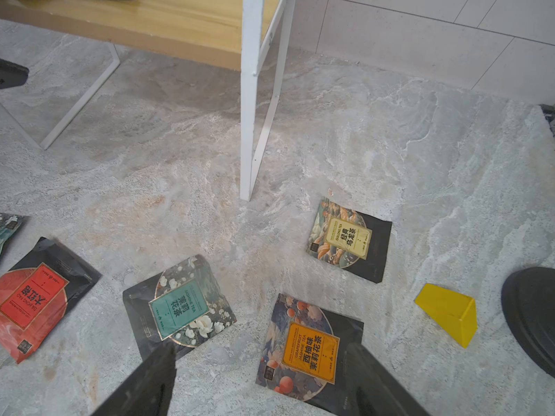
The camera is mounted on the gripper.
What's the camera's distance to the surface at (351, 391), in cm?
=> roughly 8.8 centimeters
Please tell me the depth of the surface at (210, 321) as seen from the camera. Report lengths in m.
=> roughly 0.222 meters
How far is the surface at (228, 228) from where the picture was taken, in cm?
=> roughly 27.7 centimeters
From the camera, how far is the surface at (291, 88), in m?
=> roughly 0.425 meters
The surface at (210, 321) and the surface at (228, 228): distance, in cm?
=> roughly 9.9 centimeters
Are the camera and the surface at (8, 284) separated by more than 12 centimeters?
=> yes
